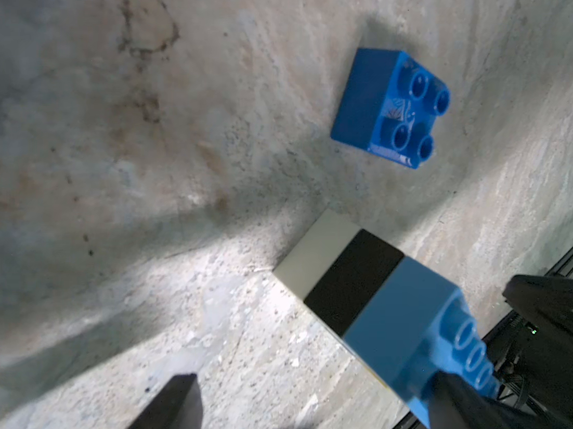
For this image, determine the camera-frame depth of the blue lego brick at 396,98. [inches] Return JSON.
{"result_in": 4.6}
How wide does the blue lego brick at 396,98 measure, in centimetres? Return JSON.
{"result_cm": 3.5}
